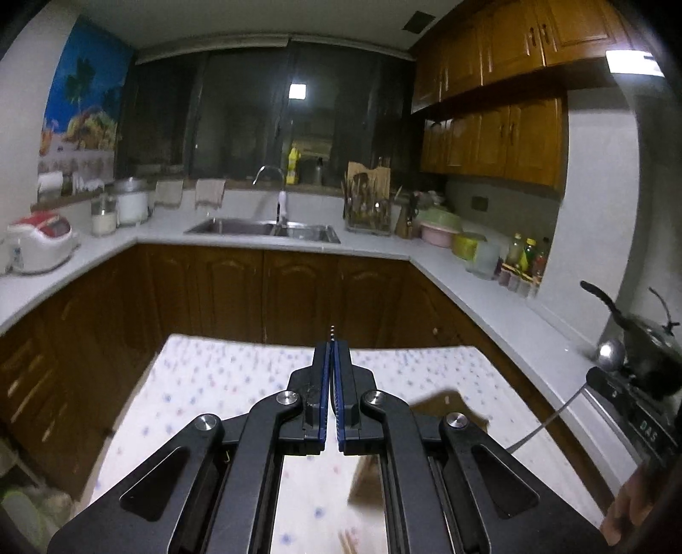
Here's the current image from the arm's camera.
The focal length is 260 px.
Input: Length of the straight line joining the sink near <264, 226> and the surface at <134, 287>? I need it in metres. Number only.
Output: 0.83
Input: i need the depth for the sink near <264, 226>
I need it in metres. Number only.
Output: 1.52
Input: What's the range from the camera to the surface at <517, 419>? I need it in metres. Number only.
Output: 0.37
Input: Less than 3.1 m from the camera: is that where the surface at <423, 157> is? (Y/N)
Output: Y
